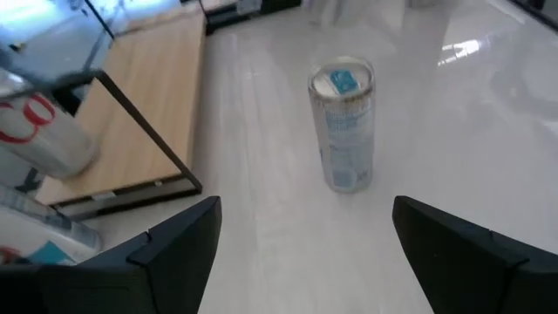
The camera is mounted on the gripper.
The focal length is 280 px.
[request] Determine the lateral and vertical displacement of the end effector required to align it with the blue-and-silver can in the gripper's frame. Answer in centimeters. No need to be exact. Number only. Positive means right and up.
[reply] [4, 1]
